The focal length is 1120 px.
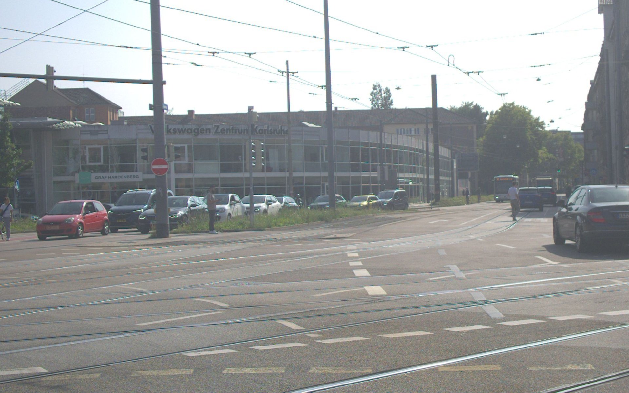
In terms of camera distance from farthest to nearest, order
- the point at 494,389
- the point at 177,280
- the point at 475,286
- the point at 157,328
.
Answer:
the point at 177,280
the point at 475,286
the point at 157,328
the point at 494,389

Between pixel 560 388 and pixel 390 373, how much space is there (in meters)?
1.44

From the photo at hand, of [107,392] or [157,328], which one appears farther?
[157,328]

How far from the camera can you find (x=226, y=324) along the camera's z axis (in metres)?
12.8

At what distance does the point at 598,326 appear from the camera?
38.1 ft

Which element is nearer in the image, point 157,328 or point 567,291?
point 157,328

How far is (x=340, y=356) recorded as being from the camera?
9.82m

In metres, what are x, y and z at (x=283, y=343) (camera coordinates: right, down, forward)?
(-0.28, 1.45, 10.86)

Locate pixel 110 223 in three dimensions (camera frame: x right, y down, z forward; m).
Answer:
(-8.01, 1.23, 44.50)

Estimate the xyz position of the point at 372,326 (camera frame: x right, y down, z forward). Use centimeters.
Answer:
(65, 145, 1218)

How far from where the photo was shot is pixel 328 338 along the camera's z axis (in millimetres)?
11243

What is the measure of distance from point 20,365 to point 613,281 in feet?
33.8

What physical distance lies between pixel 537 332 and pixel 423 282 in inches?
262

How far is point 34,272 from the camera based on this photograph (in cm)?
2308

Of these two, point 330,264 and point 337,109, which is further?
point 337,109

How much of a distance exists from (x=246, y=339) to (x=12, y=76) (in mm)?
30529

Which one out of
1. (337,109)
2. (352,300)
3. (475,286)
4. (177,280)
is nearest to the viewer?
(352,300)

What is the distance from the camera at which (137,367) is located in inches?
380

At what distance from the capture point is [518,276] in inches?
735

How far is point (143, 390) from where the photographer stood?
8358 millimetres

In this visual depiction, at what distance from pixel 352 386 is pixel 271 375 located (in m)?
0.84

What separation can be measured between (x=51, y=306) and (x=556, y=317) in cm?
689

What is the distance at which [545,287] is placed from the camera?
16.5 meters
